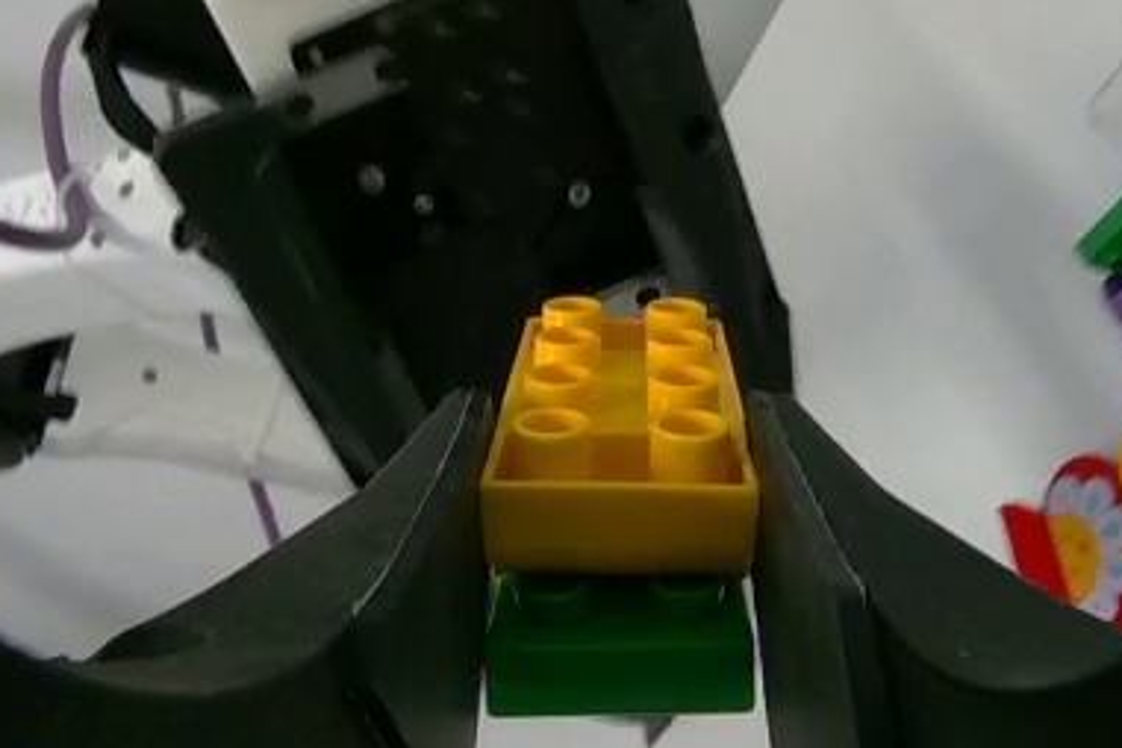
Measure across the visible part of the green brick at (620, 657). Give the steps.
Actual size: about 1.5 cm
Endpoints: (620, 716), (622, 578)
Apparent size = sqrt((622 - 620)^2 + (716 - 578)^2) = 138 px
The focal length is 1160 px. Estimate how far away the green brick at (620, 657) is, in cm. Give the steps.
Depth = focal length * actual size / apparent size = 1160 * 1.5 / 138 = 12.6 cm
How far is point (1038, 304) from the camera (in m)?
0.493
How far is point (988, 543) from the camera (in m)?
0.480
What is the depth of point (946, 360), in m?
0.536
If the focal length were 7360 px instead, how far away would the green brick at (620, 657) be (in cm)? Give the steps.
Depth = focal length * actual size / apparent size = 7360 * 1.5 / 138 = 80.0 cm
